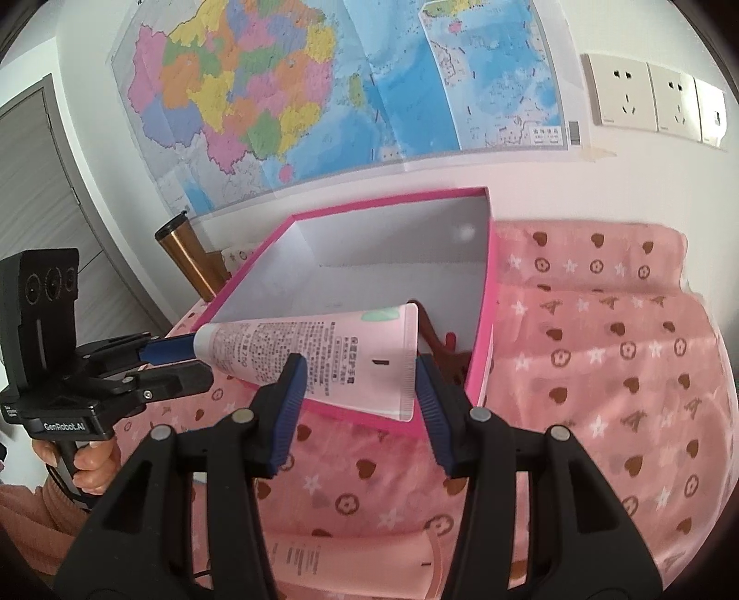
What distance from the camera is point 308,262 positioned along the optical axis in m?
0.46

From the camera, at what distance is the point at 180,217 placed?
1.574 ft

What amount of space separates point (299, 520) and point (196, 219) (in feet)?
2.30

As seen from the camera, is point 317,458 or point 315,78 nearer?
point 317,458

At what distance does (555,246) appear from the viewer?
0.917ft

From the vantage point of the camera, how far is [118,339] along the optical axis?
16.9 centimetres

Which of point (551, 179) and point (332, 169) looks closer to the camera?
point (551, 179)

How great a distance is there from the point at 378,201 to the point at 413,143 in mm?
88

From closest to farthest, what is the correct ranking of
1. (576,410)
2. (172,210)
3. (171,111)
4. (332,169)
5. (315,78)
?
(576,410)
(315,78)
(332,169)
(171,111)
(172,210)

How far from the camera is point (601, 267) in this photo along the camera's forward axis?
0.26 meters

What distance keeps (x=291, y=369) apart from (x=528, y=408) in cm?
20.4

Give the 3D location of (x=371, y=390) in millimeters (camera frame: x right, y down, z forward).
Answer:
(5, 43, 116)

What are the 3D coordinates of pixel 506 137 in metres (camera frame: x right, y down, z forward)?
(0.167, -0.171, 0.255)

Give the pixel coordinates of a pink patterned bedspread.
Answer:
[600, 369]

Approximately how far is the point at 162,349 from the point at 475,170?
1.191 ft

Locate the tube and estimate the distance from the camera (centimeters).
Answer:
(323, 350), 12.5 centimeters

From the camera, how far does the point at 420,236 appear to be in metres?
0.36

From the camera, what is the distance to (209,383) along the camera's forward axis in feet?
0.44

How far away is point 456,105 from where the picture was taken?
255 mm

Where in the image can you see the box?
(485, 323)
